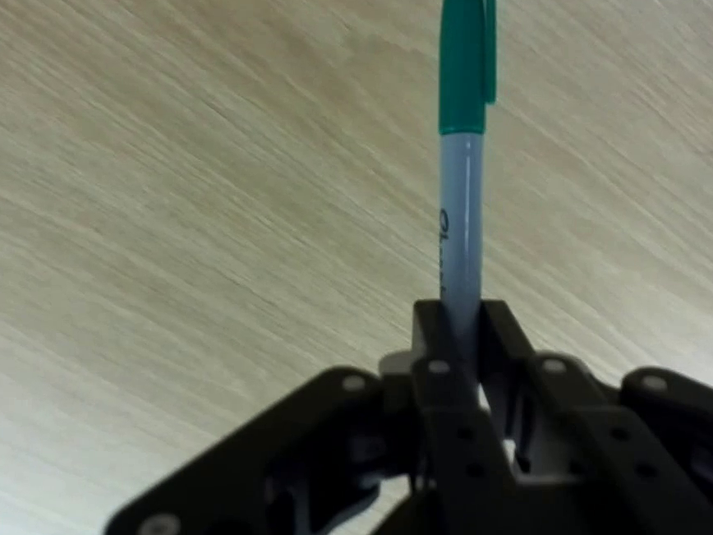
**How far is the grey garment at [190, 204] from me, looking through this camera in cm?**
I can't see the grey garment here.

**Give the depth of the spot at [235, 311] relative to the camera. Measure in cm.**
34.0 cm.

